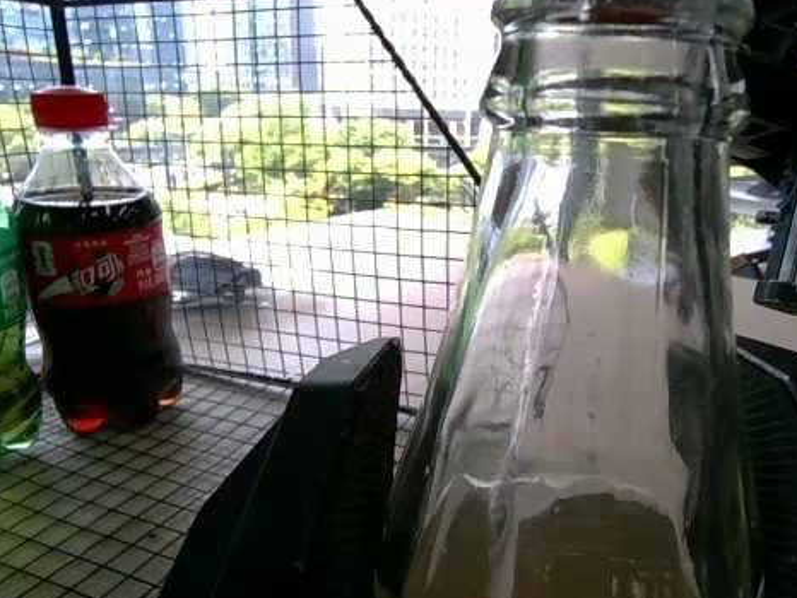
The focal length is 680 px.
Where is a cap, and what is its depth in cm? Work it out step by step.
Location: (59, 108)
Edge pixels: (70, 86), (70, 128)
Apparent size = 128 − 86 = 42 px
Physical size ≈ 1.8 cm
Distance = focal length × physical size ÷ apparent size = 680 × 1.8 ÷ 42 = 29.1 cm
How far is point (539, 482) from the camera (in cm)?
7.2
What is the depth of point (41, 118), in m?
0.28
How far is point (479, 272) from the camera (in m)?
0.08
